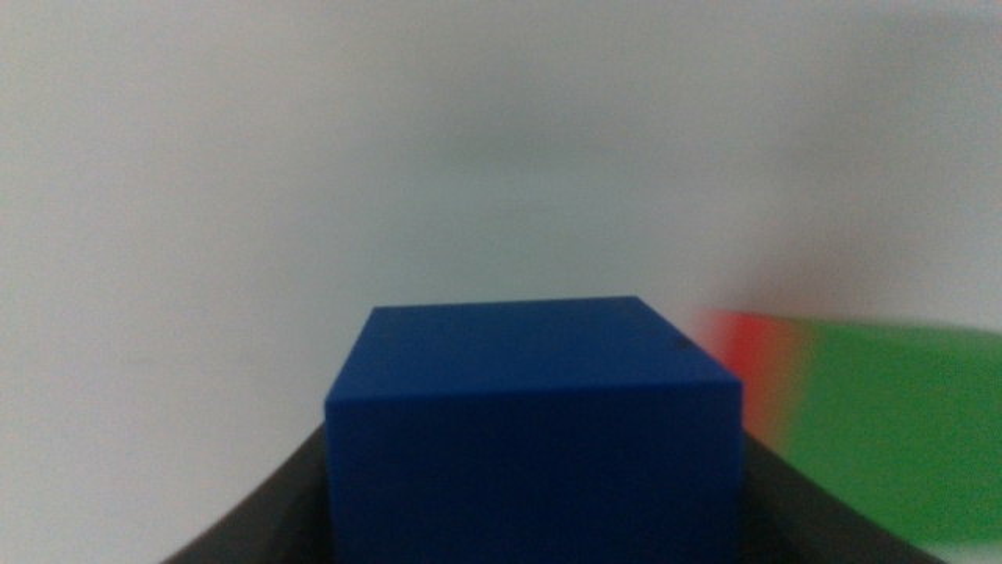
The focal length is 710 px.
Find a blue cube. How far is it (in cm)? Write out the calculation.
Location: (534, 417)
Edge pixels: (326, 430), (741, 430)
Size in pixels = 741 - 326 = 415 px
Physical size ~ 5.3 cm
Depth = focal length * physical size / size in pixels = 710 * 5.3 / 415 = 9.1 cm
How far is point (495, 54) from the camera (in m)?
0.223
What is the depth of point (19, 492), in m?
0.218
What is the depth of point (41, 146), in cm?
20.5
